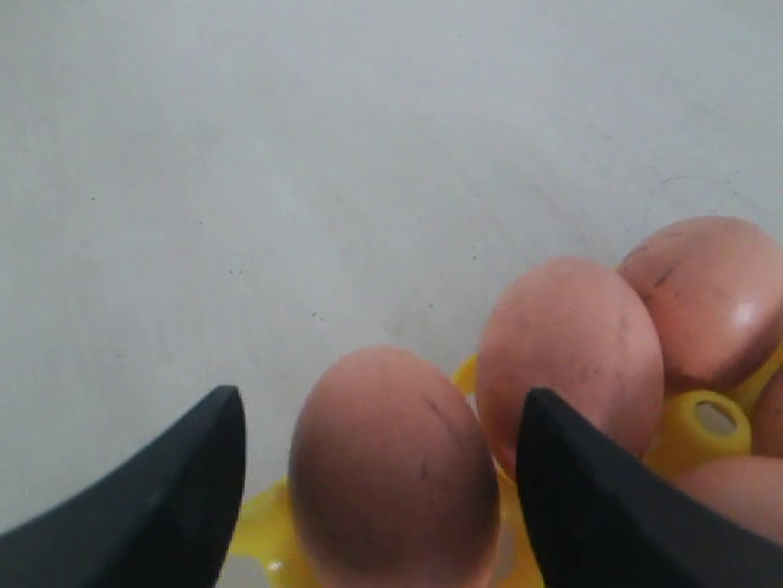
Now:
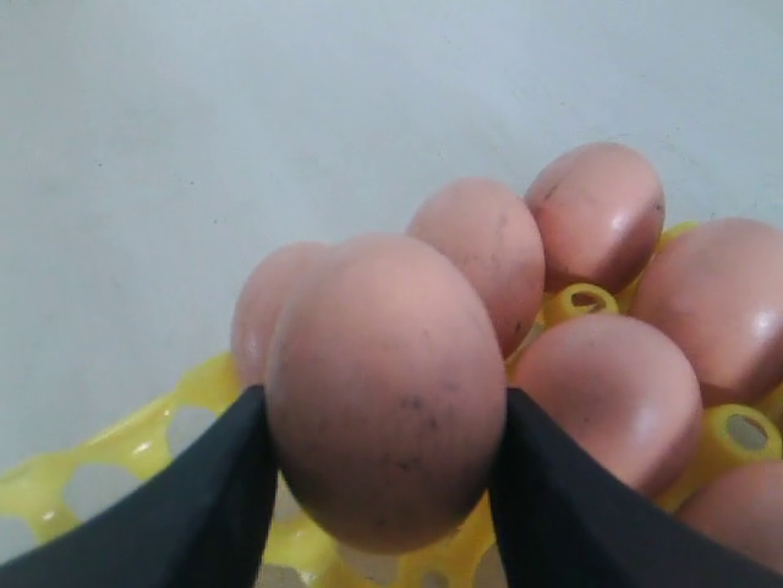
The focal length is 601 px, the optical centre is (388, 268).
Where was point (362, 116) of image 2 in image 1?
[391, 148]
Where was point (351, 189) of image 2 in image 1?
[386, 235]
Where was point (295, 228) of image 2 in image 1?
[327, 282]
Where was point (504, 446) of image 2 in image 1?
on the gripper
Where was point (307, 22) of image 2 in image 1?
[321, 36]
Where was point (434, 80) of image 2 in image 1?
[467, 107]
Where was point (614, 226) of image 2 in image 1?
[743, 323]
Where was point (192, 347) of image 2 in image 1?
hidden
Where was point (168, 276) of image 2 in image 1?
[184, 340]
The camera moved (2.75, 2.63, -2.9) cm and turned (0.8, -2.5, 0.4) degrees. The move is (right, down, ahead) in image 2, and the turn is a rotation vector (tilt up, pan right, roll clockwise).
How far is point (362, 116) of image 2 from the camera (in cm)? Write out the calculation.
Match in image 1: (391, 148)
Lens distortion: small
With the camera's turn undone = (391, 148) rotated by (-0.8, 2.5, -0.4) degrees = (416, 156)
Parallax in x = 416 - 362 = 54 px
Pixels from centre = 416 - 388 = 28 px
Depth = (focal length * move right - pixels from centre * move ahead) / parallax = (601 * 2.75 - 28 * (-2.9)) / 54 = (1652.75 - (-81.2)) / 54 = 1733.95 / 54 = 32.1 cm
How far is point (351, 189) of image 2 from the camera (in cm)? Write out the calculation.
Match in image 1: (386, 235)
Lens distortion: small
With the camera's turn undone = (386, 235) rotated by (-0.8, 2.5, -0.4) degrees = (412, 243)
Parallax in x = 412 - 351 = 61 px
Pixels from centre = 412 - 388 = 24 px
Depth = (focal length * move right - pixels from centre * move ahead) / parallax = (601 * 2.75 - 24 * (-2.9)) / 61 = (1652.75 - (-69.6)) / 61 = 1722.35 / 61 = 28.2 cm
